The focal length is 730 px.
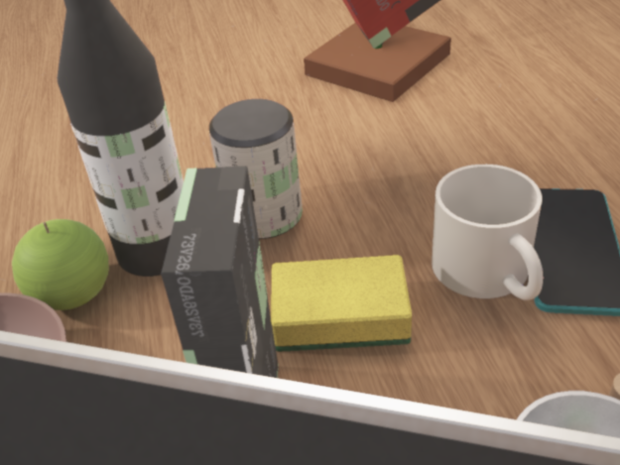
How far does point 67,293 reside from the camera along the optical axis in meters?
0.581

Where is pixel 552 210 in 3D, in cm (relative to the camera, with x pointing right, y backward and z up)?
(21.7, -66.1, 2.0)

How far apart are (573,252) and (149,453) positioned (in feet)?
1.367

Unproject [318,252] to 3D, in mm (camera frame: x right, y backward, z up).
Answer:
(8, -653, -18)

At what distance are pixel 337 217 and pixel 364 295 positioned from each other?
14.0 centimetres

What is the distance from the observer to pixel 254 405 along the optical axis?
1.007 ft

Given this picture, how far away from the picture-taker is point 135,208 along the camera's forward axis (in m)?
0.592

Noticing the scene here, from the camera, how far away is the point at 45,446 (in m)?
0.360

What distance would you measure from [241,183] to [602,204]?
1.272 feet

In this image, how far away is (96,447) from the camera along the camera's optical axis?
34.9cm

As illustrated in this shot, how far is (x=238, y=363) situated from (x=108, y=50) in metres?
0.252

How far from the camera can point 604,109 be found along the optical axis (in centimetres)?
79.2

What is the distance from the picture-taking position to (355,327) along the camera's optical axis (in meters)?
0.551

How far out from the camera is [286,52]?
947 mm

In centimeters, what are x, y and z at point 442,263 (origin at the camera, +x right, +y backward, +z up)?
(10.9, -59.9, -2.5)

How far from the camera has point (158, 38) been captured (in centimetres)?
100.8
